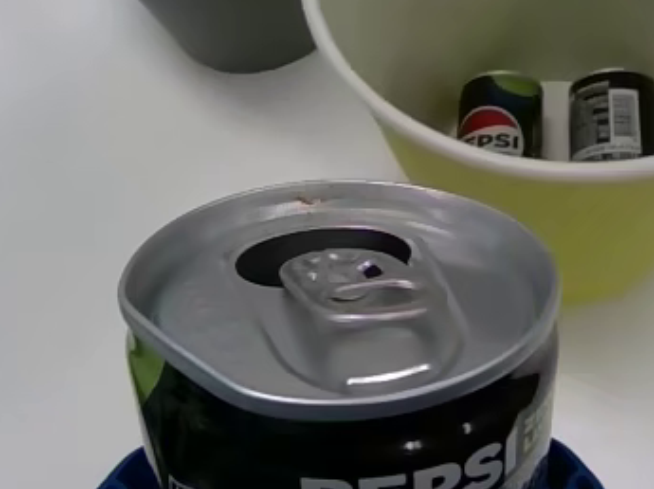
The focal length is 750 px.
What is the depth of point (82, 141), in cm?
56.6
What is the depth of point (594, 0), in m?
0.426
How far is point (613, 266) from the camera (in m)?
0.349
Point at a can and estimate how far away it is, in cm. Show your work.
Location: (501, 108)
Endpoints: (459, 113), (541, 113)
Size in the image = 541 − 459 = 82 px
Real size ≈ 4.7 cm
Distance from the camera = focal length × real size ÷ size in the image = 750 × 4.7 ÷ 82 = 43.0 cm
